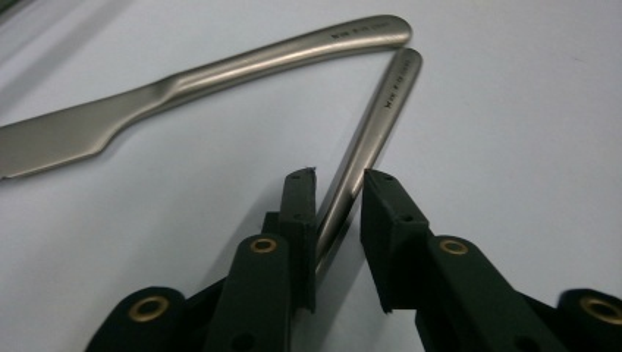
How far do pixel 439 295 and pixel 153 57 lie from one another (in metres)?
0.137

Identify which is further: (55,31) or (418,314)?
(55,31)

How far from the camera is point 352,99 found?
0.136 metres

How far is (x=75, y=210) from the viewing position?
0.349 feet

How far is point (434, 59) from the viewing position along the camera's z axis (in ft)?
0.493

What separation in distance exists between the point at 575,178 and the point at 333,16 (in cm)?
13.0

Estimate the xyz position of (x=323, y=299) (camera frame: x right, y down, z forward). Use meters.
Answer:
(0.004, 0.041, 0.105)

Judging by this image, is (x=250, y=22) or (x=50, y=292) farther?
(x=250, y=22)

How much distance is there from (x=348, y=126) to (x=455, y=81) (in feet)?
0.193

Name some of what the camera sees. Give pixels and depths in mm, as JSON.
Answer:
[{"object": "knife", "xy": [182, 88], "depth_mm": 122}]

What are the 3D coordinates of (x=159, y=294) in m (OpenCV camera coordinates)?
(-0.028, 0.022, 0.058)

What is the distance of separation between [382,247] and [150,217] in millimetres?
79

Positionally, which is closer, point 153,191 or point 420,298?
point 420,298

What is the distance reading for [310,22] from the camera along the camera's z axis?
15.0 centimetres

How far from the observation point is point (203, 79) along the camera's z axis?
0.411ft

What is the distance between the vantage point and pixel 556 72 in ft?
0.513

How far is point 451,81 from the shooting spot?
0.146 m

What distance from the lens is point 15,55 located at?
126 mm
